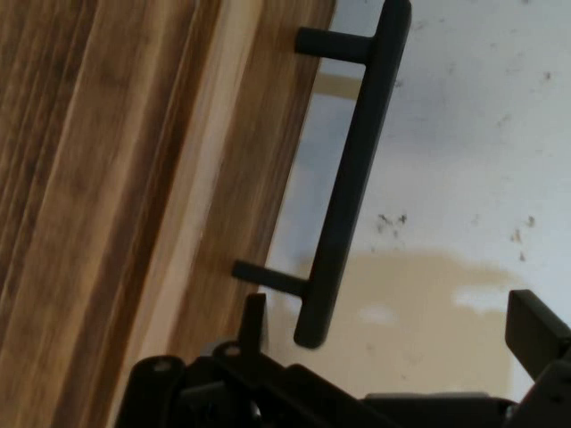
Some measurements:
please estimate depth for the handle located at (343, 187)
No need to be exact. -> 27 cm
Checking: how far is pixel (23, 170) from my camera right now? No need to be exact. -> 25 cm
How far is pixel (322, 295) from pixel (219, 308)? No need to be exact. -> 6 cm
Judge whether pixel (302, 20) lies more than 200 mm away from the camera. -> yes
